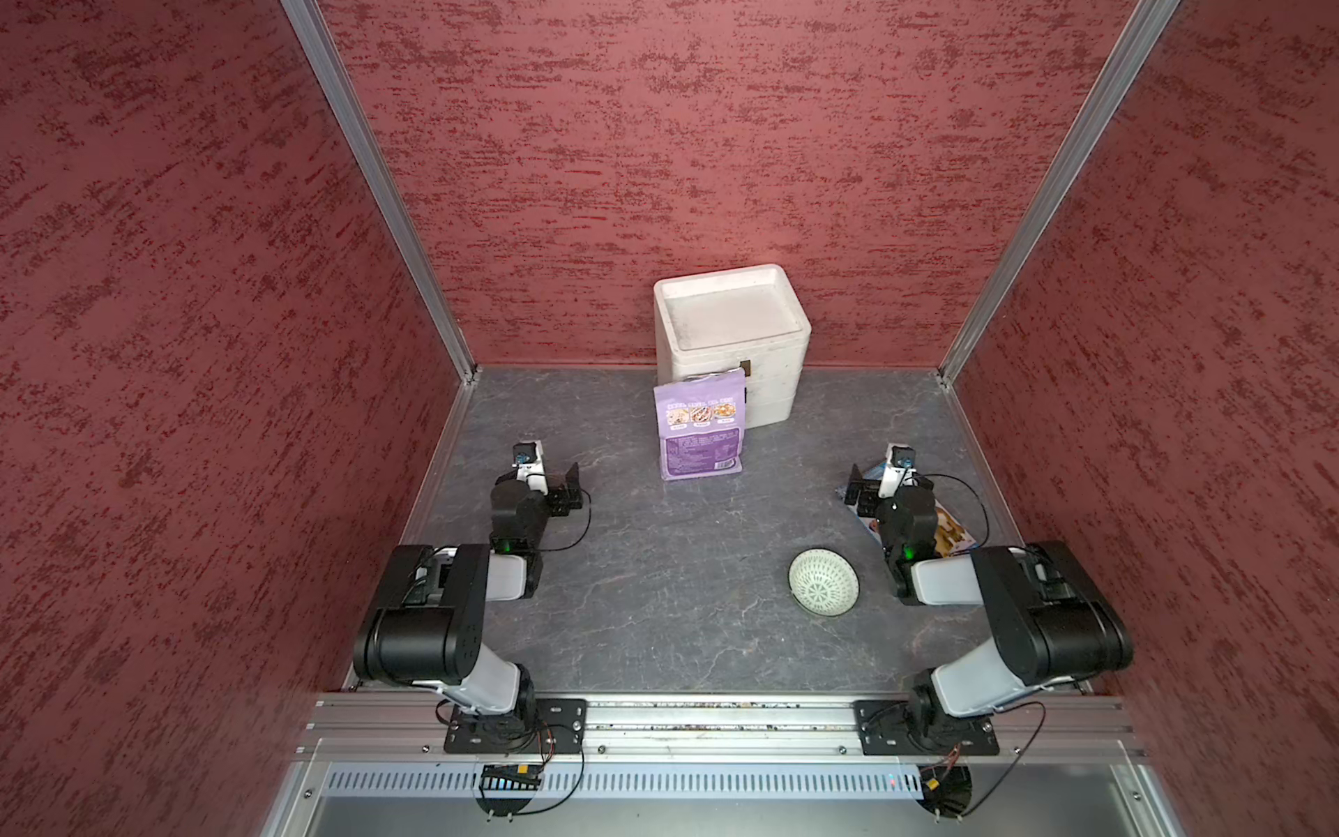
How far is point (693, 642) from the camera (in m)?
0.84
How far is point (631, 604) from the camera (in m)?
0.88
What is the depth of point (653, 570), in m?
0.91
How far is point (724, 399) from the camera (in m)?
0.94
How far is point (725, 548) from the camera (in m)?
0.94
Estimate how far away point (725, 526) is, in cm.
97.0
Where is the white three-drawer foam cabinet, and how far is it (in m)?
(755, 321), 0.988 m
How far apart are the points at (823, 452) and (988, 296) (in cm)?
47.9
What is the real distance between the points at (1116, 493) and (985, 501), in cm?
24.3
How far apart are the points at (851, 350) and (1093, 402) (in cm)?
49.7
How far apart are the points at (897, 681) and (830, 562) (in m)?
0.20
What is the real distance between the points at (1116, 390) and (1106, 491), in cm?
16.3
